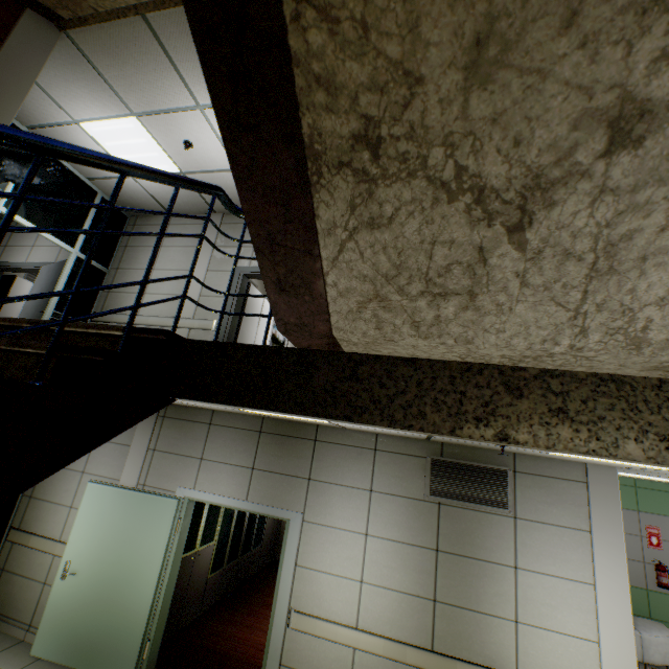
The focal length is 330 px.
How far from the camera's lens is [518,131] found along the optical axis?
2.44 ft

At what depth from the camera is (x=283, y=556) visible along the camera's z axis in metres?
4.14

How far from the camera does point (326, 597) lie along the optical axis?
3906 mm

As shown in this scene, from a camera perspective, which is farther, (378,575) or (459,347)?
(378,575)

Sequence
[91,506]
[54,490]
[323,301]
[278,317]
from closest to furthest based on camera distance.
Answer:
[323,301] → [278,317] → [91,506] → [54,490]

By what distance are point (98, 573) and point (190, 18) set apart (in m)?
5.99

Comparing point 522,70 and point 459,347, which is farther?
point 459,347

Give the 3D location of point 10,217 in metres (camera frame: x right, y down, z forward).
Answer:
(-1.00, -0.36, 1.03)

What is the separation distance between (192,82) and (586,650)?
7320 millimetres

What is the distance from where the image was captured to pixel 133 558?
14.4ft

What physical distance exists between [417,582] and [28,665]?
190 inches

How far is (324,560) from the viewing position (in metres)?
4.03

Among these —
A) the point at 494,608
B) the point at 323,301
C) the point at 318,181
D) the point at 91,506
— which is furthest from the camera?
the point at 91,506

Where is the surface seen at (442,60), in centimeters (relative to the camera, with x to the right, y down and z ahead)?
(23, -57, 70)

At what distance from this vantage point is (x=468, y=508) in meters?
3.88

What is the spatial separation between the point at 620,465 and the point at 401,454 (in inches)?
85.8

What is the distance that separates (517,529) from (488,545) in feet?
1.21

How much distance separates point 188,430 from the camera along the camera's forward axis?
497 cm

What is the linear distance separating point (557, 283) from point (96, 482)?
19.9 ft

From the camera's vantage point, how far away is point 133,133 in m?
4.71

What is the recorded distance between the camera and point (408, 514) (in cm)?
400

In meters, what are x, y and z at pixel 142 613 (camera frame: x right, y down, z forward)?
(-2.40, 3.49, 4.19)

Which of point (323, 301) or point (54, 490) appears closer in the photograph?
point (323, 301)
